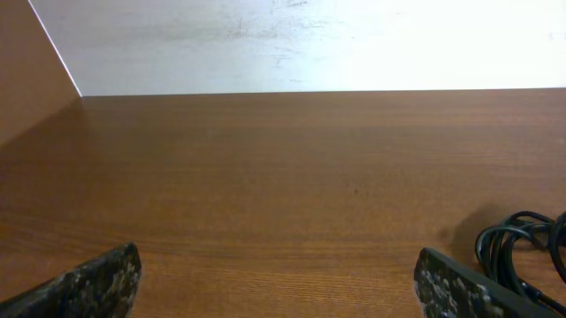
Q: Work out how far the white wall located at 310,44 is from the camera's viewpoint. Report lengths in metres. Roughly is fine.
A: about 0.56 metres
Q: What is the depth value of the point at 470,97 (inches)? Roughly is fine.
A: about 22 inches
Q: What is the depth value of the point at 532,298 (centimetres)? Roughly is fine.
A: about 23 centimetres
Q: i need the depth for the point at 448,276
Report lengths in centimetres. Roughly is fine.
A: about 8 centimetres
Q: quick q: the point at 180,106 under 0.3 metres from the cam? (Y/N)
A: N
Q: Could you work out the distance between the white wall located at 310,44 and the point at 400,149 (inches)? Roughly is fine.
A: about 11 inches
